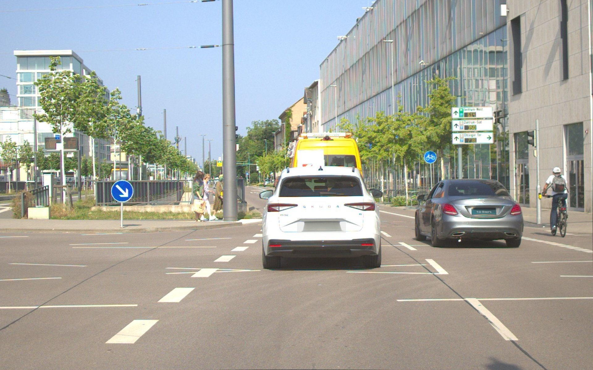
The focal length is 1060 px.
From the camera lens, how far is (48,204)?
38473mm

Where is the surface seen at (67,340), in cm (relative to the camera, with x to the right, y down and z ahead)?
(-201, 140, 938)

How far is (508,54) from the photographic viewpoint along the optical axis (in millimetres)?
46068

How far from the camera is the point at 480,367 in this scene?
8258 millimetres

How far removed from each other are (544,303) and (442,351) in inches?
135

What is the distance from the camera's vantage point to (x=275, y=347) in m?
9.14

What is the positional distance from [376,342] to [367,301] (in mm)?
2819

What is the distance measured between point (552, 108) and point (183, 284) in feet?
116

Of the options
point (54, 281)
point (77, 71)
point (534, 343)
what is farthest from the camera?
point (77, 71)

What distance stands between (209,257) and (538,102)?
32751 mm

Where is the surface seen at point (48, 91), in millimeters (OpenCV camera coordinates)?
(-9438, -3424, 40551)

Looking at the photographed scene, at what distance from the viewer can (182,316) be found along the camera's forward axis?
36.1 ft

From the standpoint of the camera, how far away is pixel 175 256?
19.1m

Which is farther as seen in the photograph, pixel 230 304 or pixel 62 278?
pixel 62 278

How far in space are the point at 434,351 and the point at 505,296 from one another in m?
3.97

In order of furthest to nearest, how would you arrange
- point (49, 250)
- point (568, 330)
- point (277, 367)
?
point (49, 250) > point (568, 330) > point (277, 367)

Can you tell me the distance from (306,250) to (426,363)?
6846 mm

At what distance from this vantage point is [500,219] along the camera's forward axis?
67.3 feet

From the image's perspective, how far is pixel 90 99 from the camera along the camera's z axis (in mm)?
50664

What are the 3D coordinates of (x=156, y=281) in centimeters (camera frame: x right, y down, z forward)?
(-190, 137, 1454)

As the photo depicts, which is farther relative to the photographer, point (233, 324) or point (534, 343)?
point (233, 324)

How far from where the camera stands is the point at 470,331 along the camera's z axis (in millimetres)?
9966
